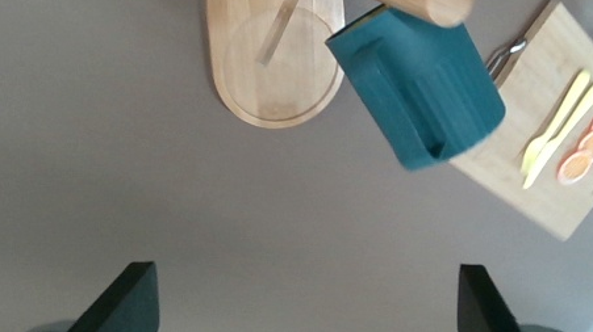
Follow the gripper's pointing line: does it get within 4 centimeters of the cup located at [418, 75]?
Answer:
No
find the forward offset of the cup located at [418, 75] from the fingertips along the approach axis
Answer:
Approx. 12.2 centimeters
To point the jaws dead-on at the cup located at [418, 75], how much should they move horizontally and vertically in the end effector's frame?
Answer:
Right 5.3 centimeters, then up 6.6 centimeters
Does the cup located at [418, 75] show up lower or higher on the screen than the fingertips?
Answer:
Higher
